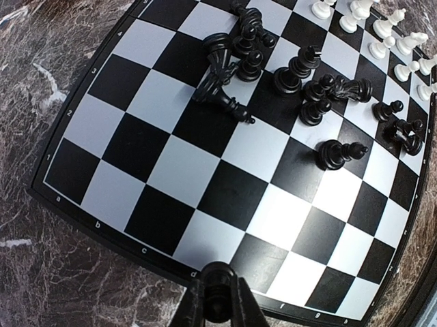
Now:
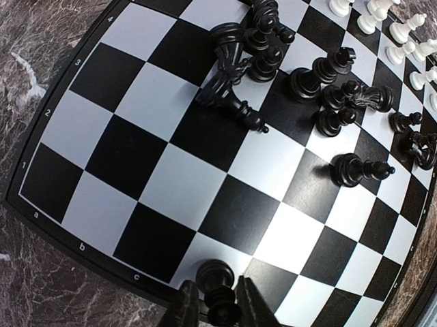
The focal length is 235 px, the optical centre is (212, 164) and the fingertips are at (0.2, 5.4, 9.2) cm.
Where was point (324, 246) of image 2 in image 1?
[313, 225]
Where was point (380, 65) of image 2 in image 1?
[363, 60]
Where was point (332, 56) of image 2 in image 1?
[302, 54]
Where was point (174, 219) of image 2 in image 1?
[176, 198]
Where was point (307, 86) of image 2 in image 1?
[288, 82]
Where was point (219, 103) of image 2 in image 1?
[210, 100]
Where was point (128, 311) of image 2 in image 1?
[136, 288]
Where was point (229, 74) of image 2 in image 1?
[218, 75]
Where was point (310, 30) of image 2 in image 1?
[293, 34]
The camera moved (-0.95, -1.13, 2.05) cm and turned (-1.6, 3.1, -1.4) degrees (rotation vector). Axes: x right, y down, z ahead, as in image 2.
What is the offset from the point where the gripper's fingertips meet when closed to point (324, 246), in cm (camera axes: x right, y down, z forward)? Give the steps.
Same point in image 1: (313, 225)
Lens distortion: too large to triangulate
Depth by eye ≈ 11.8 cm
Right of the camera ≈ 6.4 cm
Down from the camera ≈ 4.7 cm
From the fingertips = (right, down, depth) - fingertips = (6.4, 4.7, 11.8) - (0.2, 5.4, 9.2) = (6.2, -0.7, 2.6) cm
Between the fingers? no
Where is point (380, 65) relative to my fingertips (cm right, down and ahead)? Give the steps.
Same point in image 1: (363, 60)
Lens distortion: too large to triangulate
Depth by eye ≈ 13.0 cm
Right of the camera ≈ 12.2 cm
Down from the camera ≈ -7.2 cm
From the fingertips = (right, down, depth) - fingertips = (12.2, -7.2, 13.0) - (0.2, 5.4, 9.2) = (12.0, -12.6, 3.8) cm
Between the fingers? no
